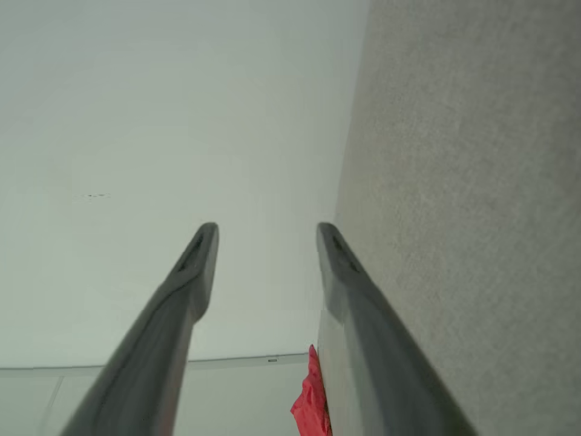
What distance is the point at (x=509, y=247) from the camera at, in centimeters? 15.0 cm
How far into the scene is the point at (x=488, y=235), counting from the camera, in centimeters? 16.2 cm
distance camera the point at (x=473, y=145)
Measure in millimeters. 168 mm
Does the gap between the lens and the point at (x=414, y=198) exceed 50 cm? no
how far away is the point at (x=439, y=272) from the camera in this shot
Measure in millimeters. 203 mm
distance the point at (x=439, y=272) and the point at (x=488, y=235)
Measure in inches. 2.0 in
